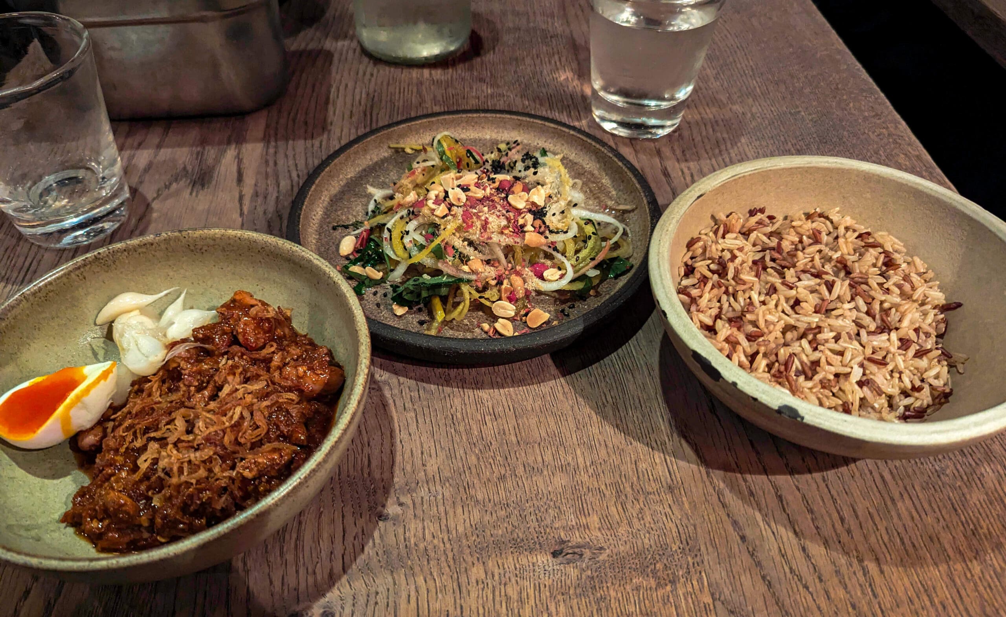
Which is the far one, the shredded vegetable salad or the pickled garlic clove seen at <127, 305>?
shredded vegetable salad
Give the true size of the shredded vegetable salad along its longest axis. Answer in cm. Just the number.
16.7
What would a ruler say the mixed brown and red rice is, lengthwise? Answer in cm. Just the number.
14.1
The pickled garlic clove seen at <127, 305> — real length? Answer in cm. Just the number.
4.0
